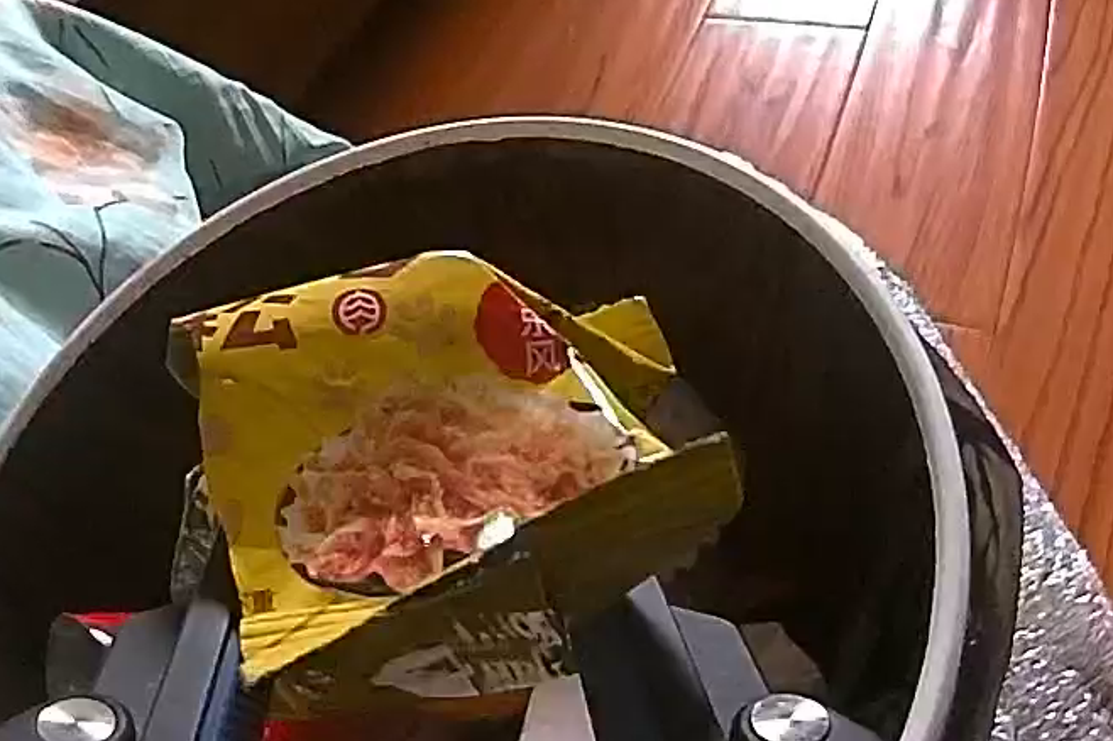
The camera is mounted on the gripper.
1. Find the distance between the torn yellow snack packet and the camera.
Estimated at 96 millimeters.
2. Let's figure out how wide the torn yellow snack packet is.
That'd be about 42 millimeters.
